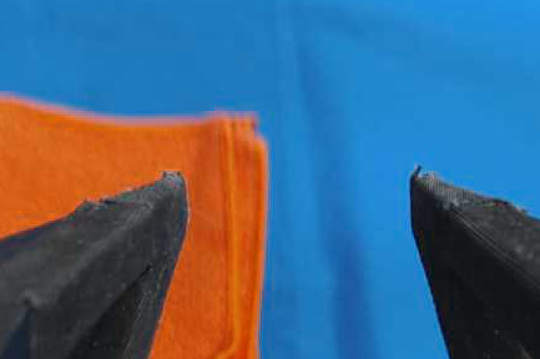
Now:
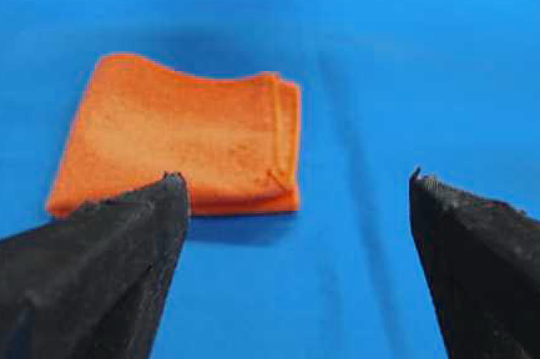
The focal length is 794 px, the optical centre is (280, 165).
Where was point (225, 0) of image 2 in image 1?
out of view
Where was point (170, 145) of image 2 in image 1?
hidden
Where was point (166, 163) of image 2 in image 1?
hidden
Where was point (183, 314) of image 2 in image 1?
out of view
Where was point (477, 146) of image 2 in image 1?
hidden
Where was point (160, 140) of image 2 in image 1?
hidden
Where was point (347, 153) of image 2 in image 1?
[337, 267]
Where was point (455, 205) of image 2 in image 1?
on the gripper
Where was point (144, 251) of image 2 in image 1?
on the gripper
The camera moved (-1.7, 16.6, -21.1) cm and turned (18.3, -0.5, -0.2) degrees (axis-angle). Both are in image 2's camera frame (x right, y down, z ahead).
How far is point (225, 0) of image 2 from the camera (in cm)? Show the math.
Match in image 1: out of view, so can't triangulate
Estimated depth ≈ 70.0 cm
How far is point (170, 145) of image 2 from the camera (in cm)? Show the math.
Match in image 1: hidden, so can't triangulate
Estimated depth ≈ 52.1 cm
